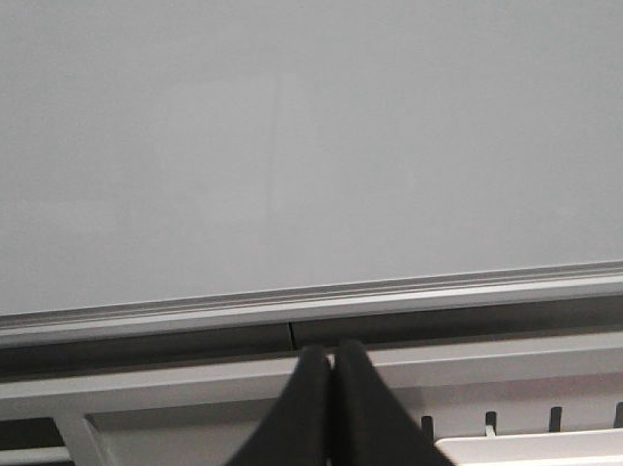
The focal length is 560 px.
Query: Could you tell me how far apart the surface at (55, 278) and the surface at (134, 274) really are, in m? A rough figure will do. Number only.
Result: 0.04
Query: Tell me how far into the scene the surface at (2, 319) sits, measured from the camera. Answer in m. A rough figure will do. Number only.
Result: 0.33
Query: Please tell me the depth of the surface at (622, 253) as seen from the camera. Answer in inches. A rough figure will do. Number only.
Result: 12
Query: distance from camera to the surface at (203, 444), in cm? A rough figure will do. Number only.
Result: 37
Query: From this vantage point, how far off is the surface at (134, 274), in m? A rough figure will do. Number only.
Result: 0.31
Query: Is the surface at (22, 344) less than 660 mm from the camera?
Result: yes
